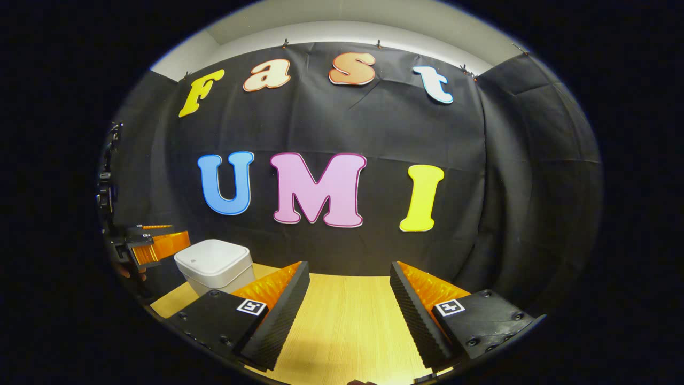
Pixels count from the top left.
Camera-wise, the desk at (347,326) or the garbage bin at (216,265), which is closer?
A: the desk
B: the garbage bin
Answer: B
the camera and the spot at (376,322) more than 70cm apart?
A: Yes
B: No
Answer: B
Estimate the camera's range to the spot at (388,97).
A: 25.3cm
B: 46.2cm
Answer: B
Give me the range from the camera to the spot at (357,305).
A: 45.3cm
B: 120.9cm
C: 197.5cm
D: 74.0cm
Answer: A
